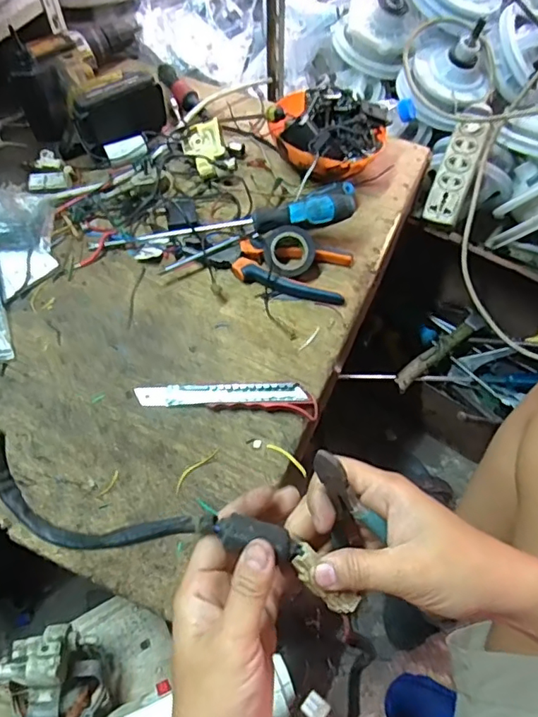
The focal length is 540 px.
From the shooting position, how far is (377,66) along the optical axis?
2.782ft

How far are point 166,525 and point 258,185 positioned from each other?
50.2 centimetres

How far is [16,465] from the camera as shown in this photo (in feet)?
1.670

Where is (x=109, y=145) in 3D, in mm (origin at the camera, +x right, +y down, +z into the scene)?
(-203, -271, 682)

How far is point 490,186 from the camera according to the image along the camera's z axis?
2.571 feet

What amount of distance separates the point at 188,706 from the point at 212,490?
9.25 inches

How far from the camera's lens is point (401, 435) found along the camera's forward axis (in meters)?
0.866

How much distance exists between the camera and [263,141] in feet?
2.342

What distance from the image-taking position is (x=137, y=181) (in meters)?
0.667

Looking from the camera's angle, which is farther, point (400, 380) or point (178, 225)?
point (400, 380)

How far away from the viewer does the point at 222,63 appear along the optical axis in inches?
32.80

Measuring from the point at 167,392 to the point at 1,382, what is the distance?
0.174 metres

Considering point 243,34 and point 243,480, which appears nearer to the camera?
point 243,480

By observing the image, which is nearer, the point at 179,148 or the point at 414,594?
the point at 414,594

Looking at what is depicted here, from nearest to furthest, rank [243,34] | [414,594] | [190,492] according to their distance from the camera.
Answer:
[414,594]
[190,492]
[243,34]

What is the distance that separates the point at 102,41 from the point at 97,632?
0.791m

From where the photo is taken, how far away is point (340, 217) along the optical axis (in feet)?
1.952

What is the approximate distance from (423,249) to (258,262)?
0.340 metres

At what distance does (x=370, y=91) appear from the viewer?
2.866 ft

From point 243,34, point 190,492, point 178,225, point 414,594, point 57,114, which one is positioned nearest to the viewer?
point 414,594

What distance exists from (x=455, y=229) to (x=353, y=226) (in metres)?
0.170

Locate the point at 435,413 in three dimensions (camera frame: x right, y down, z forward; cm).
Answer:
(25.1, 8.4, 81.0)

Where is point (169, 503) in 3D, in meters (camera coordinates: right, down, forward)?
(-0.092, 0.133, 0.493)
